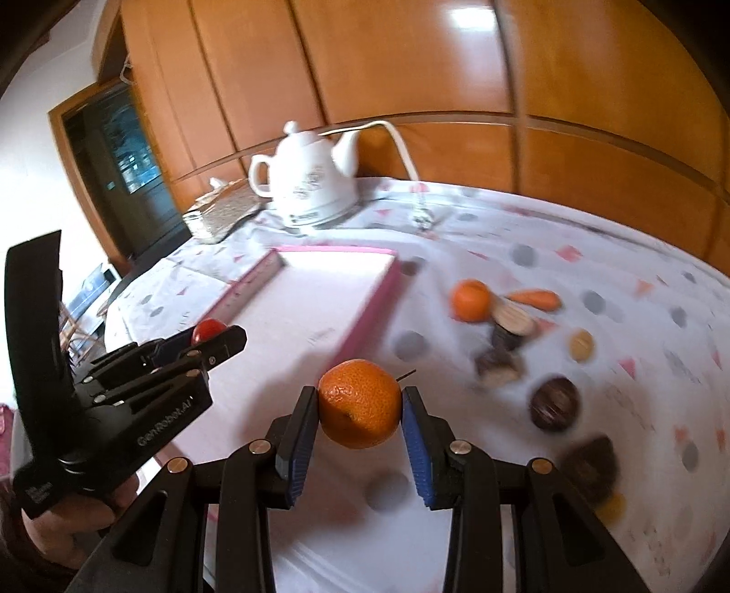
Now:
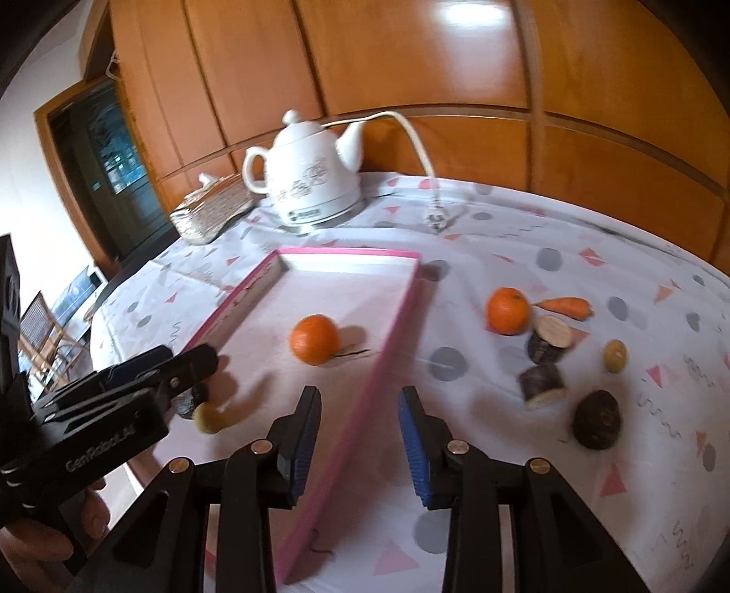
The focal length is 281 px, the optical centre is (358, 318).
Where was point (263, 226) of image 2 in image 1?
[268, 228]
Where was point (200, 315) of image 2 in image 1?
[207, 306]
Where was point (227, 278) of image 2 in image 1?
[233, 273]
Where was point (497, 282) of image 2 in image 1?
[468, 276]
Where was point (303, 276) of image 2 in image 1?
[296, 271]
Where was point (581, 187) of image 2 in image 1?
[566, 187]
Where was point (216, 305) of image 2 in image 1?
[219, 297]
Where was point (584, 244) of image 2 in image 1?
[564, 241]
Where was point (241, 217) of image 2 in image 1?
[249, 219]
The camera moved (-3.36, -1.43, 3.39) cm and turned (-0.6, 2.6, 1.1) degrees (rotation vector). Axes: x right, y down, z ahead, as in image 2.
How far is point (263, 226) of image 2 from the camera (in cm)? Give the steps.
Same point in image 1: (268, 228)
Lens distortion: too large to triangulate
Depth by eye ≈ 48.1 cm
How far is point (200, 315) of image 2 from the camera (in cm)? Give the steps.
Same point in image 1: (207, 306)
Lens distortion: too large to triangulate
Depth by eye ≈ 33.4 cm
